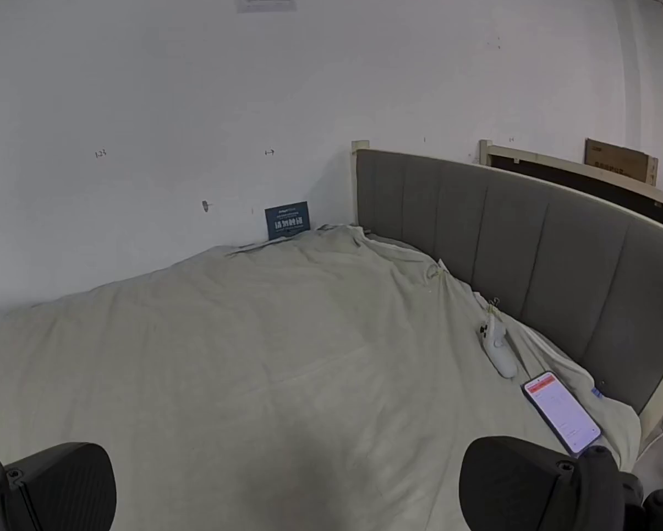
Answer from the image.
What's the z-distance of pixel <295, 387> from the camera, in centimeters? 50.5 centimeters
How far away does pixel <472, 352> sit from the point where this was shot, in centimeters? 54.7 centimeters
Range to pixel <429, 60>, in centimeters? 123.8 centimeters
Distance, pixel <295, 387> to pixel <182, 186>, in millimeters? 860 millimeters
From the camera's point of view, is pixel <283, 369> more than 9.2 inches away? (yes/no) yes
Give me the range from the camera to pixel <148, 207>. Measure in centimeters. 98.7 centimeters
